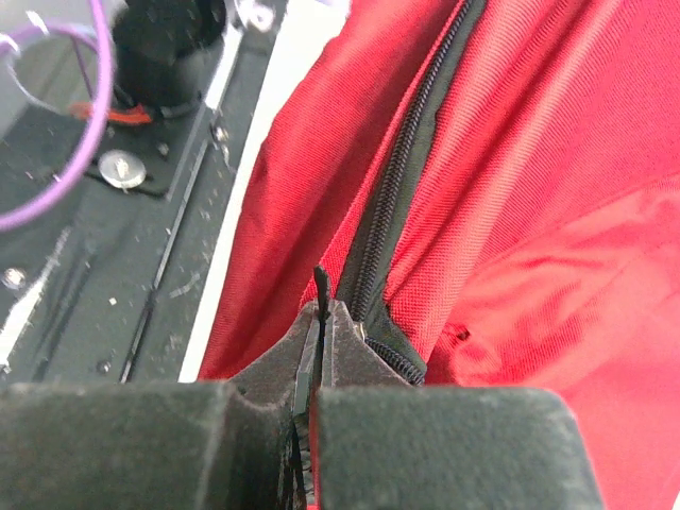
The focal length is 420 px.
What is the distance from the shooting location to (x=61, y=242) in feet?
0.880

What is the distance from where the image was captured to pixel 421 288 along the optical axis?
152 millimetres

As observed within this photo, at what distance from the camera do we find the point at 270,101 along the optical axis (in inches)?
15.88

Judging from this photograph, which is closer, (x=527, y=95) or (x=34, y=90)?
(x=527, y=95)

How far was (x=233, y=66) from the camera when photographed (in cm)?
42.1

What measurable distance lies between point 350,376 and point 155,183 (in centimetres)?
28.1

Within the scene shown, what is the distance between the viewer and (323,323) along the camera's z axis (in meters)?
0.122

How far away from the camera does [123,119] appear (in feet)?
1.056

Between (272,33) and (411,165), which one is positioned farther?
(272,33)

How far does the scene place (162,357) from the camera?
10.52 inches

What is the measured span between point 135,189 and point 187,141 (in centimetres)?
6.4

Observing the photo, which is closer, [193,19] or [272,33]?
[193,19]

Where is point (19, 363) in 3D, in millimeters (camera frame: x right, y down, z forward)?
(-183, 60, 232)

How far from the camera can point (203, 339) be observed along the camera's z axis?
27.7 centimetres

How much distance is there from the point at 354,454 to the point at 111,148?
345mm

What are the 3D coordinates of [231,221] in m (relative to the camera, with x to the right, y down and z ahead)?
(-0.090, -0.029, 0.333)

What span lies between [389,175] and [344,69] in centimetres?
4.9
